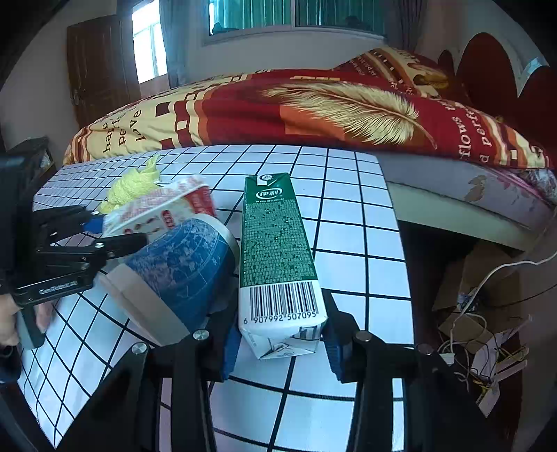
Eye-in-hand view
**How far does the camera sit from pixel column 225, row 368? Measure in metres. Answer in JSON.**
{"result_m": 0.067}

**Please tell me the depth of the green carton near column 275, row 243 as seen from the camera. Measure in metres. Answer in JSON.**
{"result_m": 0.119}

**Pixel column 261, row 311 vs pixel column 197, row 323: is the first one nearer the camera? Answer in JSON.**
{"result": true}

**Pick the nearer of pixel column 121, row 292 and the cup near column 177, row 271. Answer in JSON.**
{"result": "pixel column 121, row 292"}

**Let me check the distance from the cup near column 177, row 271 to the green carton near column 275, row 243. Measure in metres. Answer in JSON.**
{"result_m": 0.058}

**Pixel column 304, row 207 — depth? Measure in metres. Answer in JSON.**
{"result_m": 0.223}

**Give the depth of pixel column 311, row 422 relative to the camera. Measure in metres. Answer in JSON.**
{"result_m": 0.089}

